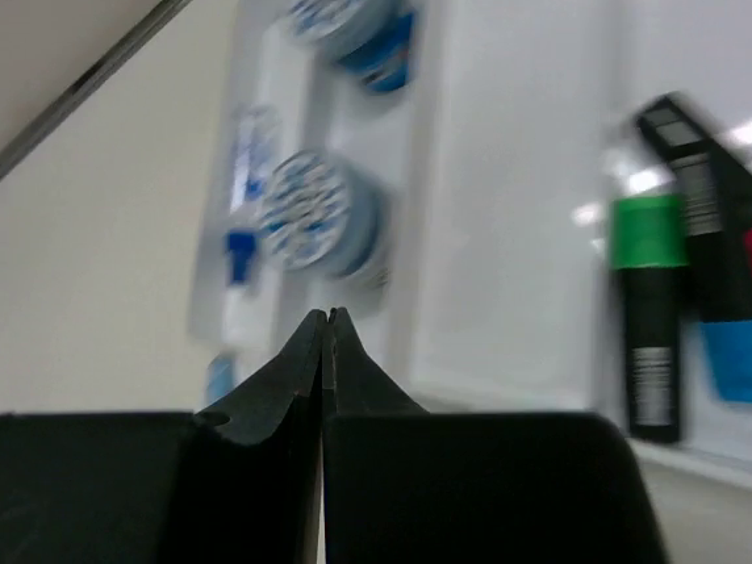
Operator: During a right-to-left gripper sweep in the camera's view, is the green-capped highlighter at 648,238 reached before or after the gripper's present spot?
a: after
b: before
Robot: b
Operator: To set a cup down as far from the green-capped highlighter at 648,238 as possible, which side of the image should it go on, right or left?
a: right
b: left
Robot: b
Operator: For someone behind the camera facing the same way, is the blue cap at 238,238 on their right-hand side?
a: no
b: yes
Robot: a
